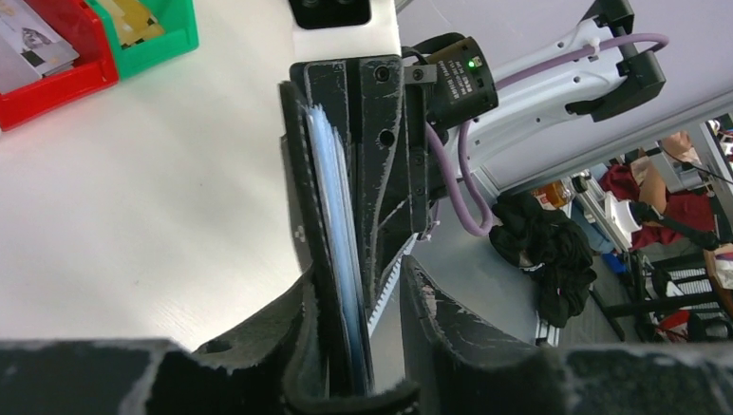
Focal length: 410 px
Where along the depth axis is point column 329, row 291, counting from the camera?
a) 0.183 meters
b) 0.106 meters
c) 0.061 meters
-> b) 0.106 meters
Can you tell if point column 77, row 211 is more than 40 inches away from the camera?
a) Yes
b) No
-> b) No
